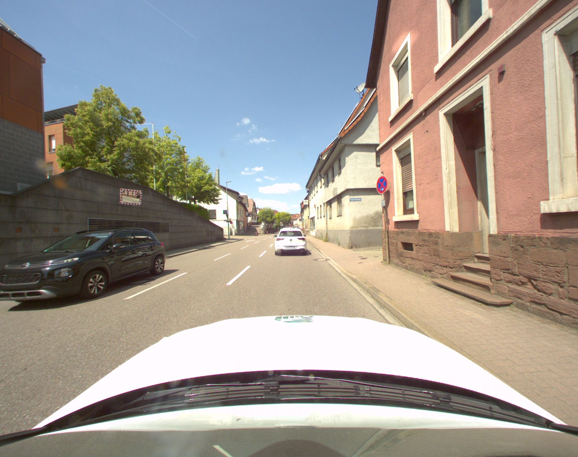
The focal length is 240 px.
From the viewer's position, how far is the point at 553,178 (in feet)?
9.76

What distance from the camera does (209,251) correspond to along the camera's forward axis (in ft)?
53.5

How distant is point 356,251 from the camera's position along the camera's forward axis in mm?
12517

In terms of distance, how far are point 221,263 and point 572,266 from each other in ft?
31.4

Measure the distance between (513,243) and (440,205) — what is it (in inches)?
72.4

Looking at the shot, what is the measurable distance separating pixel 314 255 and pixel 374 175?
18.3 ft

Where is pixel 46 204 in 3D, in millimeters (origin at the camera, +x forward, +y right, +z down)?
(8860, -8998, -886)

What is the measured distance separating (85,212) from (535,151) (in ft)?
47.0

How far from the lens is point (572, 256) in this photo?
9.10 feet

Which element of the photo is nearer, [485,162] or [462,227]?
[485,162]

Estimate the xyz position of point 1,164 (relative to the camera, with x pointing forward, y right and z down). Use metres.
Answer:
(9.19, -11.07, -2.43)

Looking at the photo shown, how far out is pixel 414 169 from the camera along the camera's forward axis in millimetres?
6181

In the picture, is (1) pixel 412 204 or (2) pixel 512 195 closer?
(2) pixel 512 195

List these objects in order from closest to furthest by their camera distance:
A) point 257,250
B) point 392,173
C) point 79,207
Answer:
1. point 392,173
2. point 79,207
3. point 257,250

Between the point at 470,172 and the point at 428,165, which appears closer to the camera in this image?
the point at 470,172

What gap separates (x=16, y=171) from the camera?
9.71 m

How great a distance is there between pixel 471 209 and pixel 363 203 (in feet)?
27.3

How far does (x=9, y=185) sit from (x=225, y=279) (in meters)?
9.98

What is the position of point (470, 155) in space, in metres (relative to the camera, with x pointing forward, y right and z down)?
(5.02, 3.88, -1.55)

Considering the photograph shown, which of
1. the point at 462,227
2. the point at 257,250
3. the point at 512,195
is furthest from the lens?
the point at 257,250

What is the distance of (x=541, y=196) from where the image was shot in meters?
3.13

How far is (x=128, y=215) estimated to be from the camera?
43.6 feet

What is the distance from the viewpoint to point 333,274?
7.68 meters
